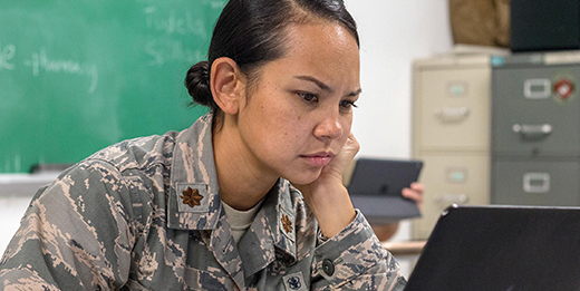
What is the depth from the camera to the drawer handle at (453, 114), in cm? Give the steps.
Edge pixels: (434, 114), (469, 112)
Physical size parallel to the image plane ~ 18.9 cm
Size in the image = sqrt((469 - 434)**2 + (114 - 112)**2) = 35 px
Focal length ~ 590 px
Depth = focal length * physical size / size in the image = 590 * 18.9 / 35 = 318.6 cm
